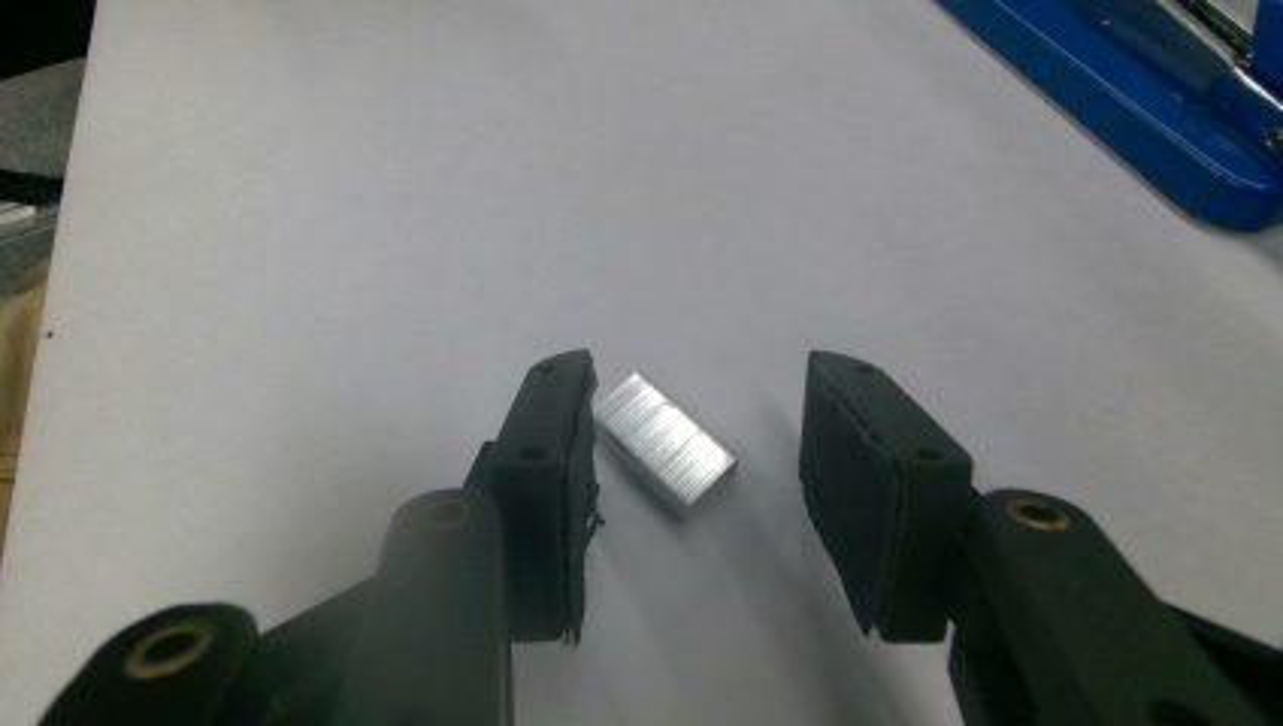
### What distance is the staple strip at x=664, y=440 from the camera at? A rough figure will do.
About 0.11 m.

